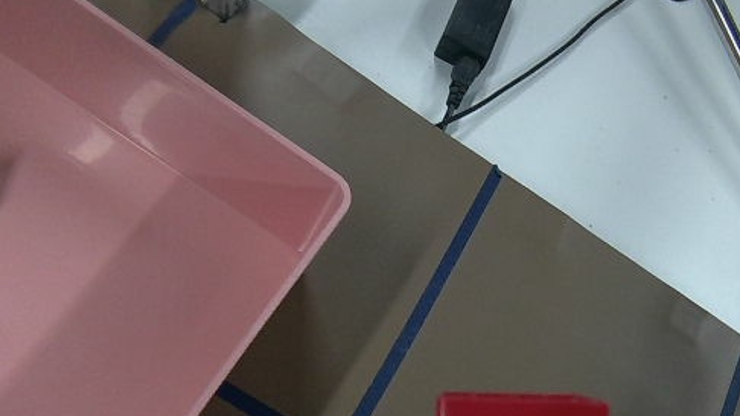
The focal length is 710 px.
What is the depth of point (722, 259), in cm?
66.0
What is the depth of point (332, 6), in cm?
61.1
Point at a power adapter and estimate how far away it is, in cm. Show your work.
Location: (472, 29)
Edge pixels: (445, 29), (491, 50)
Span in the image = √((491 − 445)² + (50 − 29)²) = 51 px
True span ≈ 4.3 cm
Distance = focal length × true span / span in the image = 710 × 4.3 / 51 = 59.9 cm
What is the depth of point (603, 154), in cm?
65.3
